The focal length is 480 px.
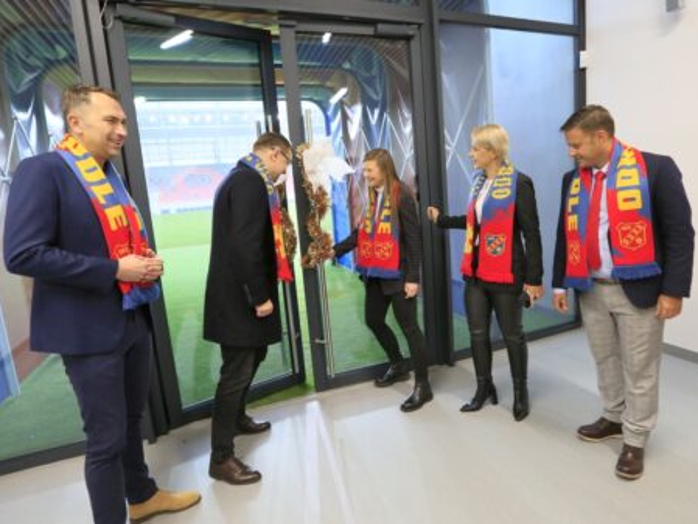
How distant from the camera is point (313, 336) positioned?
306cm

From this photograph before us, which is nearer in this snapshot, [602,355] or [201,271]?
[602,355]

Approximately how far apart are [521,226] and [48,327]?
6.57 feet

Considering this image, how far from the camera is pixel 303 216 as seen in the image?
2865mm

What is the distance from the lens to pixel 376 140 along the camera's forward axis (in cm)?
357

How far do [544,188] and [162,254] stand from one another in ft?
9.38

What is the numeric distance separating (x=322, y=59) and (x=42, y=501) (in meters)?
2.81

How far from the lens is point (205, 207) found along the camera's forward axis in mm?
2964

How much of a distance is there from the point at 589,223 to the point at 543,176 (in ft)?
6.29

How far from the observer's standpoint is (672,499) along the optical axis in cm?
182

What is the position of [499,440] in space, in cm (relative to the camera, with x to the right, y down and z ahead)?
(75, 89, 235)

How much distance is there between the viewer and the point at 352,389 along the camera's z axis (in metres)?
3.12

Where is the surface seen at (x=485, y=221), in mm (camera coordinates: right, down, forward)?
(707, -208, 2444)

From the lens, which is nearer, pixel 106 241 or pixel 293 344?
pixel 106 241

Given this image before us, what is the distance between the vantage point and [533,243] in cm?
235

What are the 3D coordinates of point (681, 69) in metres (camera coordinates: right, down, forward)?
(2.13, -1.24, 2.97)

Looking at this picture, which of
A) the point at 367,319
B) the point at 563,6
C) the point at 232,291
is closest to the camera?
the point at 232,291

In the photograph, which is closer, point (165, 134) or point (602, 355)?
point (602, 355)

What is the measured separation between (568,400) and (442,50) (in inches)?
93.0

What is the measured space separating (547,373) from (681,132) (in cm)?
180

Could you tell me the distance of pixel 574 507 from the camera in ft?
6.01

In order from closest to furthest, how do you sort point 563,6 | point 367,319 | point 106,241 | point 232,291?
point 106,241, point 232,291, point 367,319, point 563,6

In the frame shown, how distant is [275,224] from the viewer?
2.27m
